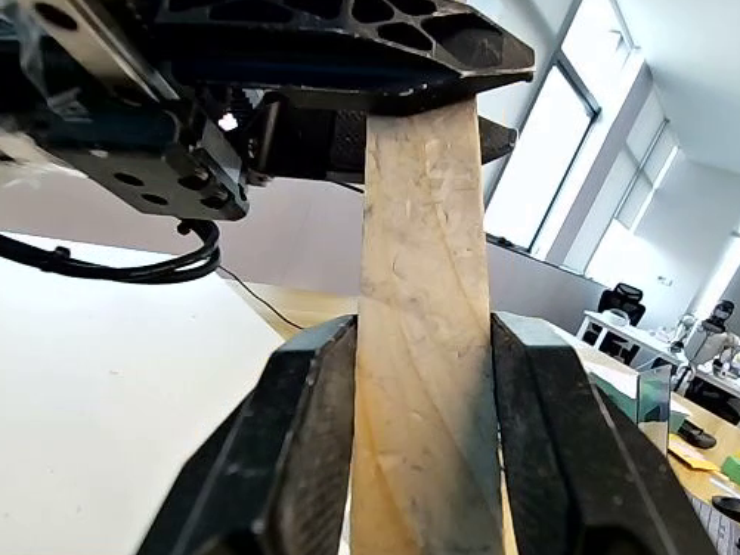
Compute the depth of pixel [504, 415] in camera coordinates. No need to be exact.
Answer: It's roughly 0.07 m from the lens.
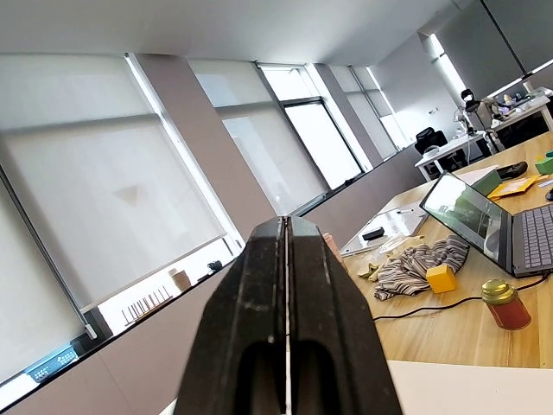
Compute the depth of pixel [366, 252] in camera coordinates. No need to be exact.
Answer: It's roughly 1.14 m from the lens.
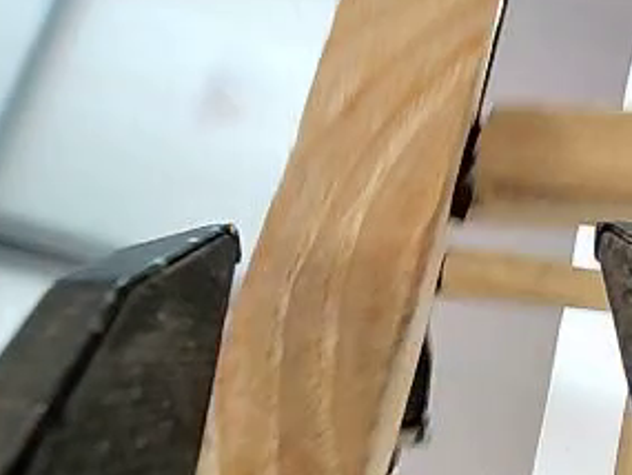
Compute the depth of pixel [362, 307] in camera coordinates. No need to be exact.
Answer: It's roughly 0.11 m from the lens.
